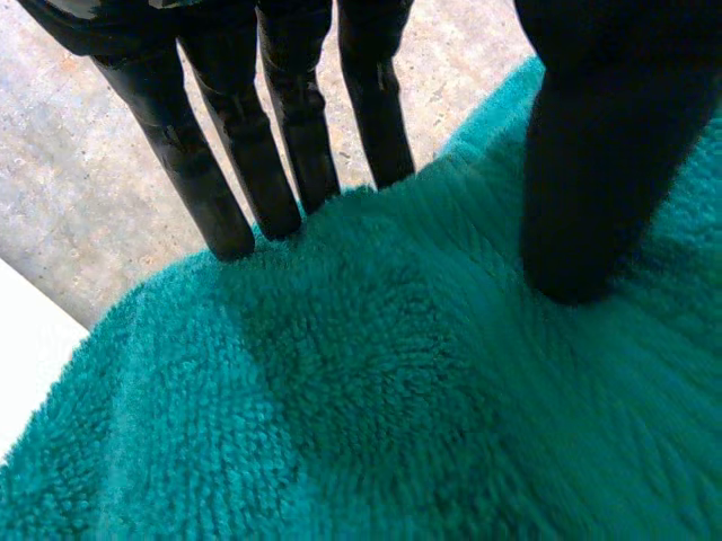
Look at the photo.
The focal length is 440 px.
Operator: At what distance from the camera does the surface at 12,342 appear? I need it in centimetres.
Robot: approximately 32.6 centimetres
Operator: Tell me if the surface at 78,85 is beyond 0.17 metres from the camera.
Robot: yes
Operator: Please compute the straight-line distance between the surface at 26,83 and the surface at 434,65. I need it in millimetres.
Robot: approximately 396 millimetres
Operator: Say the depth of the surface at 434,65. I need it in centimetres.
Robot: approximately 47.5 centimetres
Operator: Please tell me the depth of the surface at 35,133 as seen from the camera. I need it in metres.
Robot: approximately 0.403 metres
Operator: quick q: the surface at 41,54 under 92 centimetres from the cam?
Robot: yes
